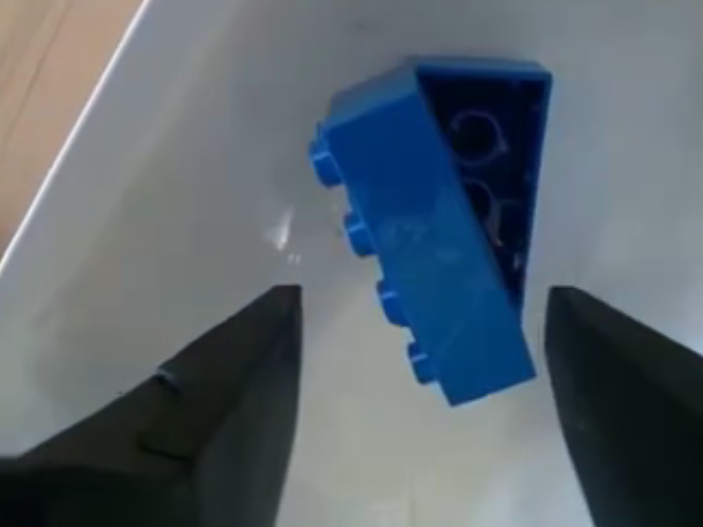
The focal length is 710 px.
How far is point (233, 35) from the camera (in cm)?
18.0
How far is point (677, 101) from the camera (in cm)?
17.8
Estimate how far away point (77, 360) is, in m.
0.210
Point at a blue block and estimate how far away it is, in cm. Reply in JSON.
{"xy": [432, 136], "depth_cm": 12.7}
